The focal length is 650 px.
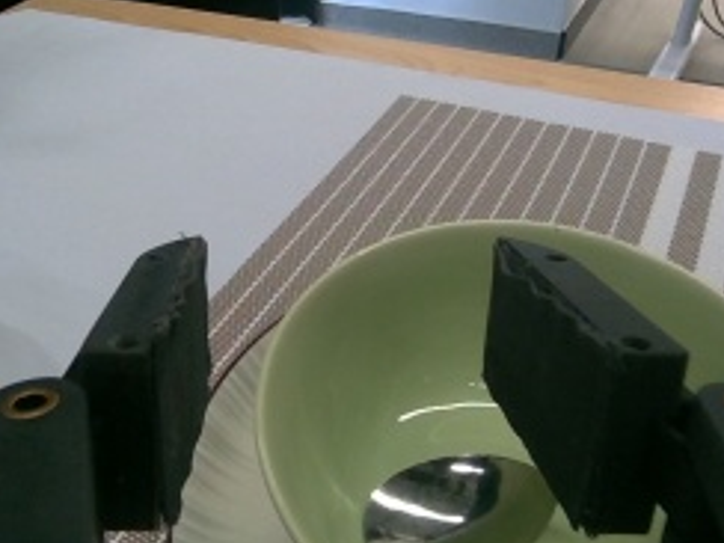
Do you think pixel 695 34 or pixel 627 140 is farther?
pixel 695 34

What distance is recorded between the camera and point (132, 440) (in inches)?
2.80

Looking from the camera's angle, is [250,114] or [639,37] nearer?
[250,114]

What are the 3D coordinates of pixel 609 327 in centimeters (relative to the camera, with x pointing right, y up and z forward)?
(2.8, -0.6, 7.8)

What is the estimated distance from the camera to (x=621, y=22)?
1.907 meters

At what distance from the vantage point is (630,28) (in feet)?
6.175

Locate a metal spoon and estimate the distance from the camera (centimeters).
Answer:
(437, 505), 17.4 centimeters

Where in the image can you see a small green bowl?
(407, 339)

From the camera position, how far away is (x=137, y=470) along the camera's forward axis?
0.072 metres

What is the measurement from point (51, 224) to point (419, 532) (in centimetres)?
25.0

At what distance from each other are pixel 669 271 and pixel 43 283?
0.255 m

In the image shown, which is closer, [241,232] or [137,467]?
[137,467]

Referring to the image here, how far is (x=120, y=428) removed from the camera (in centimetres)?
7.0

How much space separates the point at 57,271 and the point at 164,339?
0.253 m

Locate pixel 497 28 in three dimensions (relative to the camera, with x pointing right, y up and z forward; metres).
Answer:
(0.363, 0.664, 1.779)

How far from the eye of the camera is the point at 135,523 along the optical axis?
0.074 metres

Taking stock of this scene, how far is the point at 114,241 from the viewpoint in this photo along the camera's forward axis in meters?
0.309

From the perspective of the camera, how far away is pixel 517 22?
1.755 m

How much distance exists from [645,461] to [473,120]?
31.8 cm
